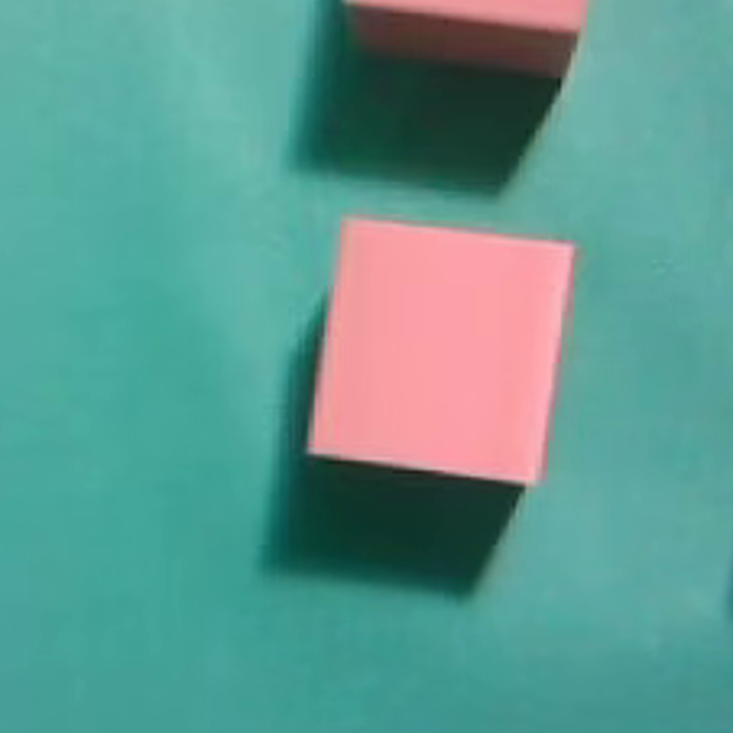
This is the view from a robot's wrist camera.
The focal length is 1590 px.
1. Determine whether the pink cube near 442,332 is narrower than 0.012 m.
No.
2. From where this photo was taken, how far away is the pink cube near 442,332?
20.3 cm.
